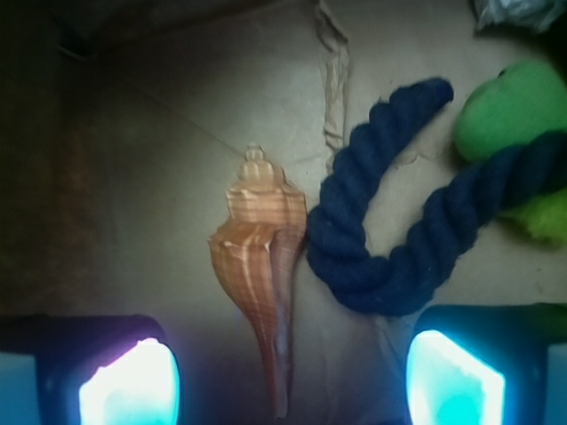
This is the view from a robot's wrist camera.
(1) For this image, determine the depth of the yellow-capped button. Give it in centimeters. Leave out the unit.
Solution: Yellow-capped button not found
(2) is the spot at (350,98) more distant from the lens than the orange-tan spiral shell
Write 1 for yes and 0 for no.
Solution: 1
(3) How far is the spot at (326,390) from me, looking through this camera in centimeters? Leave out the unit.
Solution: 11
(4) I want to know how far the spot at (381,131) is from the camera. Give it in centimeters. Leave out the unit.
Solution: 11
